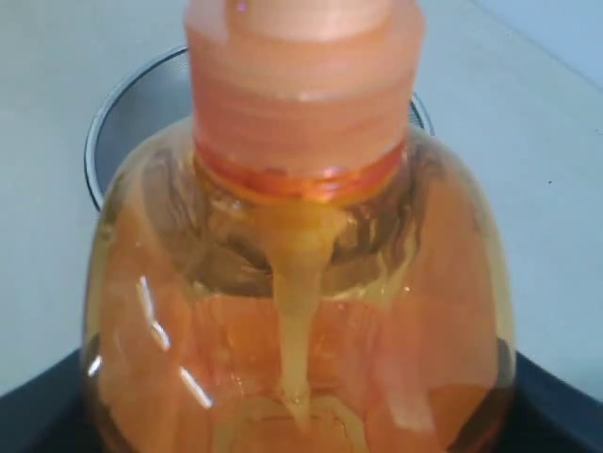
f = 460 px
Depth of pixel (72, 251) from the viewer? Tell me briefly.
Around 338 mm.

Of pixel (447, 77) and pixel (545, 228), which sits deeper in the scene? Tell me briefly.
Pixel (447, 77), I'd say.

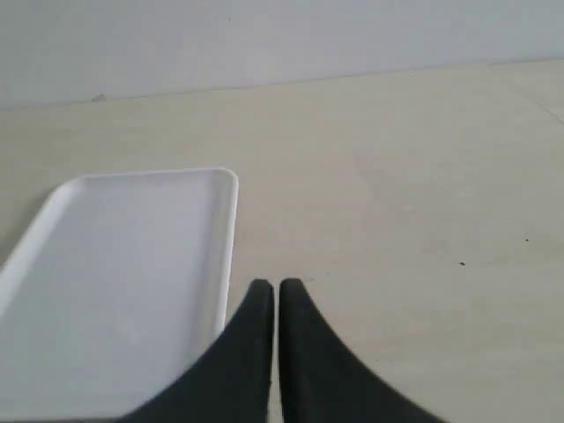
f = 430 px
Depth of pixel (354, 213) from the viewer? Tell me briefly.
Around 407 mm.

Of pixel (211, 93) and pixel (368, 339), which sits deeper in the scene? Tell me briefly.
Pixel (211, 93), I'd say.

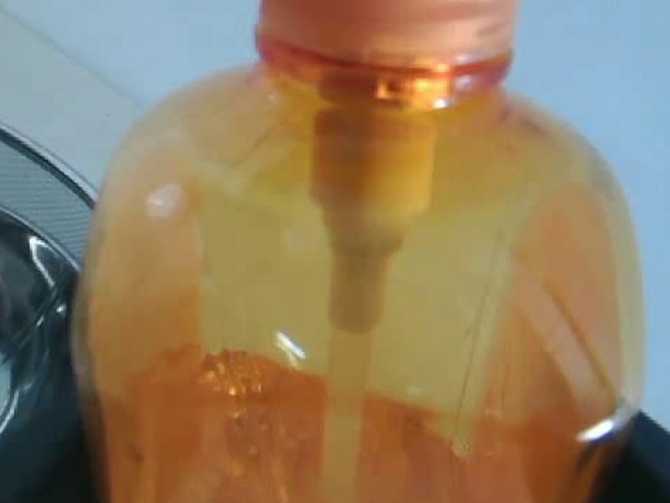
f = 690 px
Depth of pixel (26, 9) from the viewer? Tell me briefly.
Around 557 mm.

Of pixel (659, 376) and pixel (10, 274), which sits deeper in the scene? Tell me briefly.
Pixel (659, 376), I'd say.

